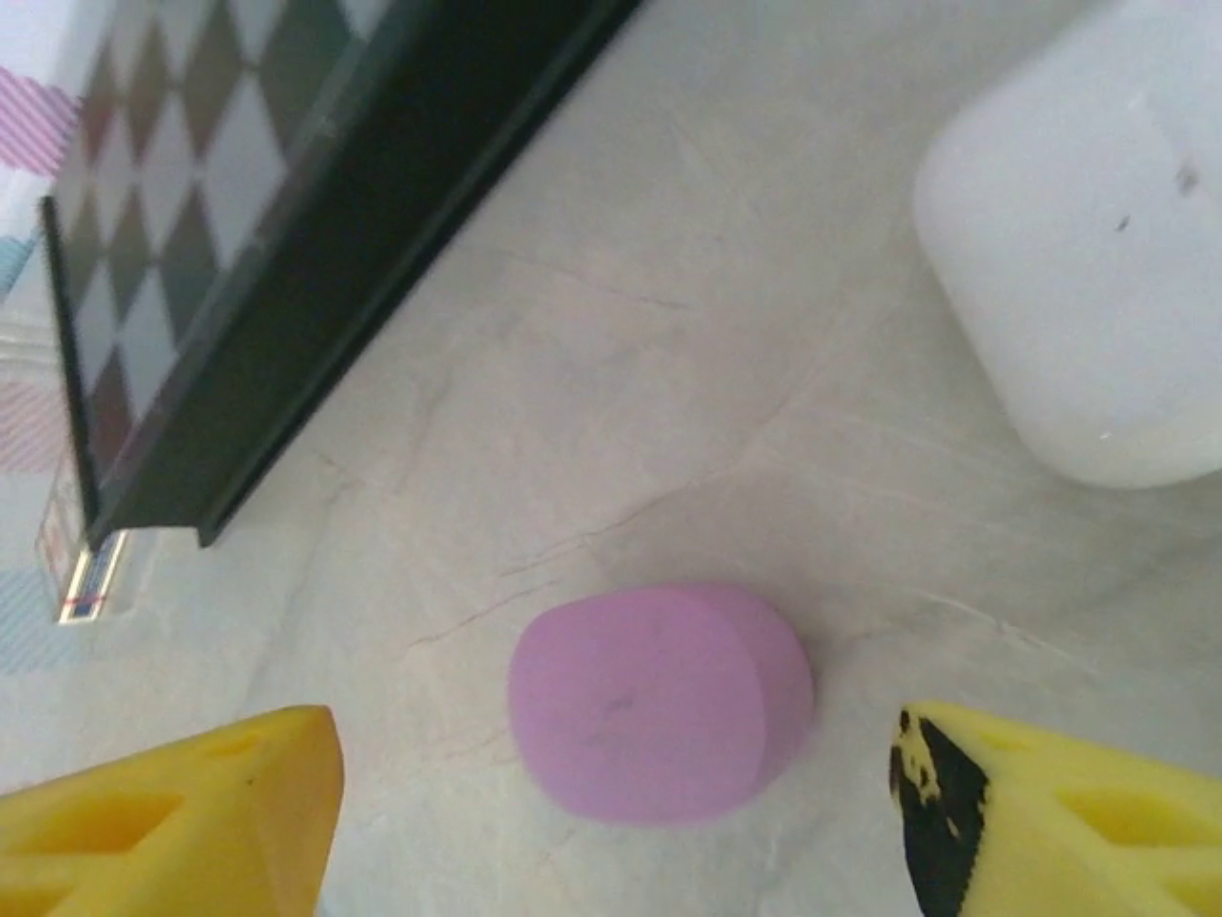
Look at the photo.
**Looking at the picture, what's the actual width of the closed lilac charging case at pixel <659, 705>?**
About 40 millimeters.

**What size is the closed lilac charging case at pixel <659, 705> along its longest edge?**
About 59 millimeters.

**Can you tell how far the white case at pixel <1098, 230> is from the camera?**
About 92 millimeters.

**How far into the scene is the closed lilac charging case at pixel <659, 705>, counting from the camera?**
About 125 millimeters.

